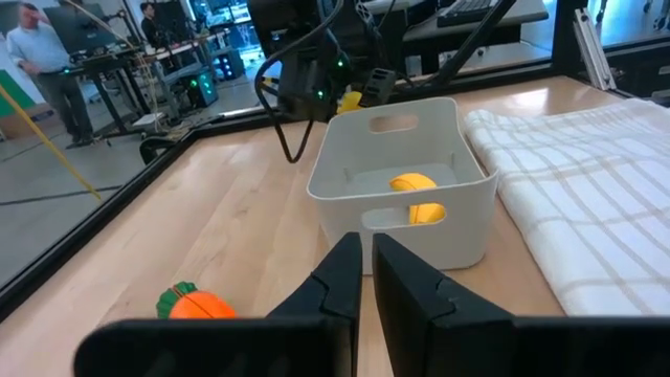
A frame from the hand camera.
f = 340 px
Of the translucent tupperware at pixel (350, 243) and the white checked cloth at pixel (586, 199), the object with the smaller distance to the gripper's fingertips is the translucent tupperware.
In the photo, the orange carrot at pixel (196, 305) appears, relative to the translucent tupperware at pixel (350, 243), more to the left.
The orange carrot at pixel (196, 305) is the target; the vertical direction the white checked cloth at pixel (586, 199) needs to travel in the image is down.
toward the translucent tupperware at pixel (350, 243), the camera-relative depth direction for the orange carrot at pixel (196, 305): closer
